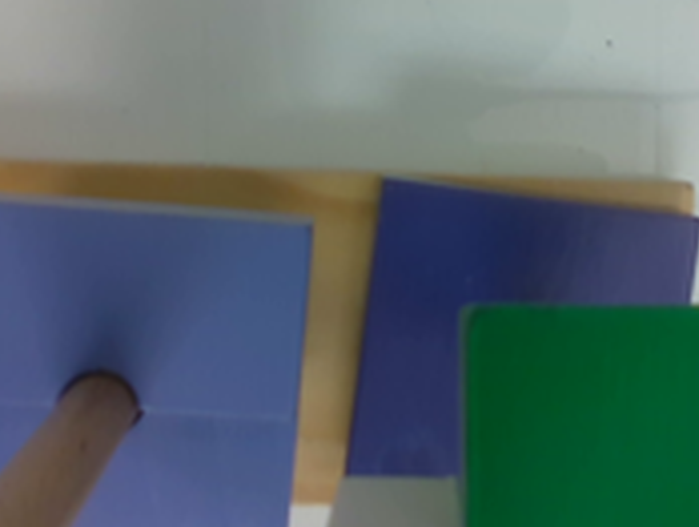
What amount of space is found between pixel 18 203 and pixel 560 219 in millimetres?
125

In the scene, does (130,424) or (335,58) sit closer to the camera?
(130,424)

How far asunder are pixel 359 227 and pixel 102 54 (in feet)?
0.268

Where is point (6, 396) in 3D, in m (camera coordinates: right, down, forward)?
(-0.065, 0.025, 0.244)

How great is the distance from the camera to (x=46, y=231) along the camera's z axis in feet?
0.791

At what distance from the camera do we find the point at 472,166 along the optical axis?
32.7 cm

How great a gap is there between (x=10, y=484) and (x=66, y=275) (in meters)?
0.065

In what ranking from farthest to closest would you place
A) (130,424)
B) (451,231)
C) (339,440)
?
(339,440)
(451,231)
(130,424)

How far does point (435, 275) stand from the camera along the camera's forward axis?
0.967 ft

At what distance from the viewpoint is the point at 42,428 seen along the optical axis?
0.700 ft

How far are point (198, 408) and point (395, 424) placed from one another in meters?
0.069

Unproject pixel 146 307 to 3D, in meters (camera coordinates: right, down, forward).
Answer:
(-0.039, 0.008, 0.243)

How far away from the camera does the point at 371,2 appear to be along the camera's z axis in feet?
1.056

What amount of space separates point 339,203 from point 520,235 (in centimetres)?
4.7

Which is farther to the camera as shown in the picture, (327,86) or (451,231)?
(327,86)

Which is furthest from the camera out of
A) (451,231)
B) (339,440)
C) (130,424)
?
(339,440)

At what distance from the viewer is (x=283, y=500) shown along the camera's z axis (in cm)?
25.5

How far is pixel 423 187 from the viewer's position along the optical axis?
0.958 feet

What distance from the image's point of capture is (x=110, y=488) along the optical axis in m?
0.253

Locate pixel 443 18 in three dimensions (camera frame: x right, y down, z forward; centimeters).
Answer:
(2.5, -6.5, 32.2)

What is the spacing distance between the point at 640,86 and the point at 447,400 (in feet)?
0.330

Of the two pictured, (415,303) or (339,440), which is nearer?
(415,303)

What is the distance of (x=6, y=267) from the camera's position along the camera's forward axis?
0.241m
